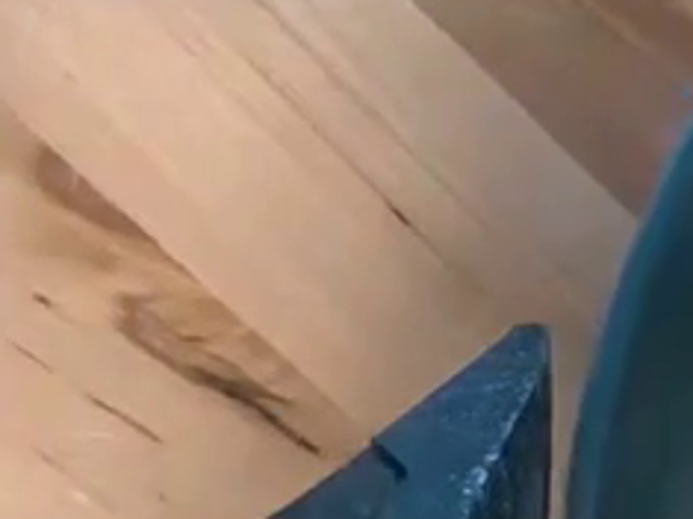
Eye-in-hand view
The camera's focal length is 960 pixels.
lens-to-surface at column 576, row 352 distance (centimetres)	11.7
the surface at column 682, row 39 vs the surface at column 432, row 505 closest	surface at column 432, row 505
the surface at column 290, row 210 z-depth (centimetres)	12.2
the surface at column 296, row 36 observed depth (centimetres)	11.5
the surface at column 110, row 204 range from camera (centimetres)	12.8
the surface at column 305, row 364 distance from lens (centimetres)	12.7
